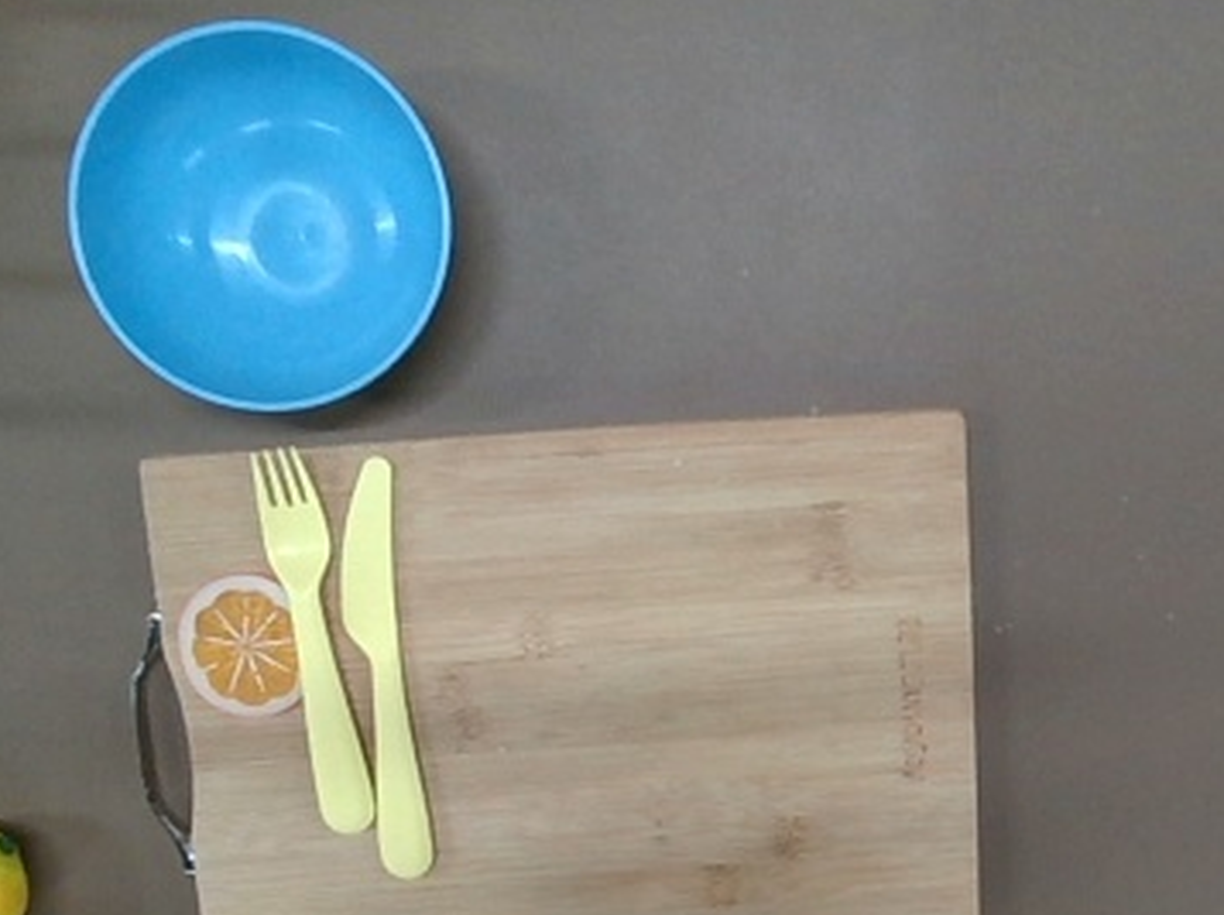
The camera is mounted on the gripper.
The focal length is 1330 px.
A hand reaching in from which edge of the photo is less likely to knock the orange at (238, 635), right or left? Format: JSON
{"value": "right"}
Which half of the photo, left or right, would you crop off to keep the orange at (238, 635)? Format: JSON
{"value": "right"}
